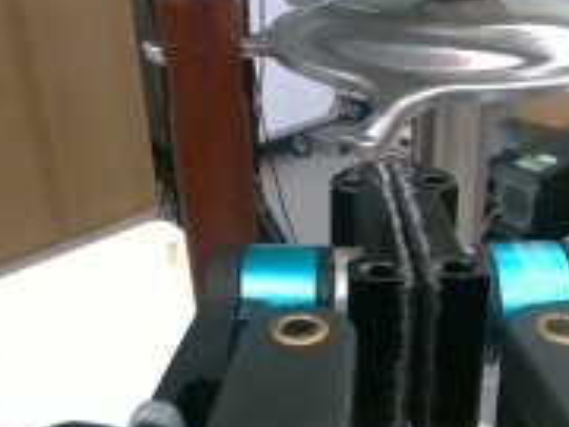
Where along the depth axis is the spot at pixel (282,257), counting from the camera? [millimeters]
92 mm
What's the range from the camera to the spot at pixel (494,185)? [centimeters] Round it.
181 cm
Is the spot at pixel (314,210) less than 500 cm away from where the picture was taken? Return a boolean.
true
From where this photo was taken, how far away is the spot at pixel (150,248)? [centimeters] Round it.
88 cm
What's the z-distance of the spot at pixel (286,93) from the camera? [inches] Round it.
109 in
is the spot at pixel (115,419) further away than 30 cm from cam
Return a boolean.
true
